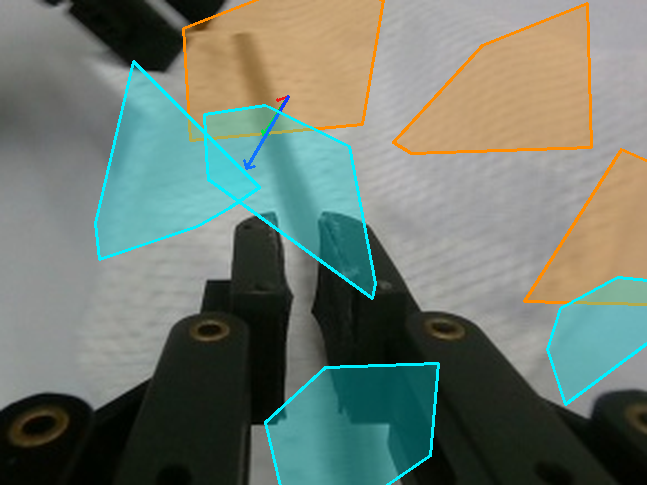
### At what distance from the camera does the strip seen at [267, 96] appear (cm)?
It's 25 cm away.

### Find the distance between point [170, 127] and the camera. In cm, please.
About 24 cm from the camera.

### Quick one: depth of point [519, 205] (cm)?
Looks like 21 cm.

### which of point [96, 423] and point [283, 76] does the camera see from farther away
Point [283, 76] is the farther one.

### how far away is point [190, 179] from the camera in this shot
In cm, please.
It's roughly 23 cm from the lens.

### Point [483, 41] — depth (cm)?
I'd estimate 26 cm.

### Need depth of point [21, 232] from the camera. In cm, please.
Around 23 cm.

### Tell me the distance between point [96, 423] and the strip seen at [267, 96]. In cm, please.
Around 21 cm, point to point.

